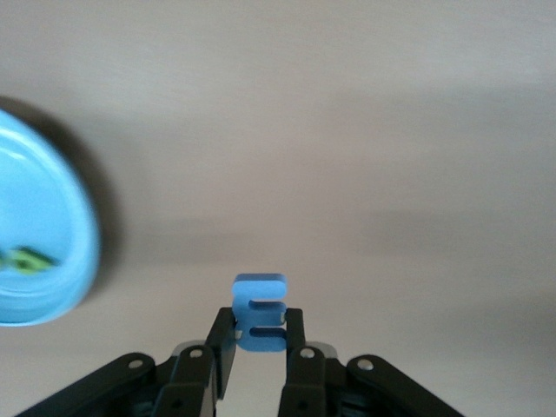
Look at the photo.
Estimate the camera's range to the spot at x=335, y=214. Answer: Estimated at 27.3 centimeters.
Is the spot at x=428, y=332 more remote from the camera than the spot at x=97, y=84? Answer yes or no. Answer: Yes
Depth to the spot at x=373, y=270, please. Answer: 28.7 centimeters, roughly.
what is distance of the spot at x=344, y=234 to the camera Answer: Close to 27.8 centimeters.
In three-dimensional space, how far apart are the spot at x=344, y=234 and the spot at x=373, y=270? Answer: About 4.2 centimeters.
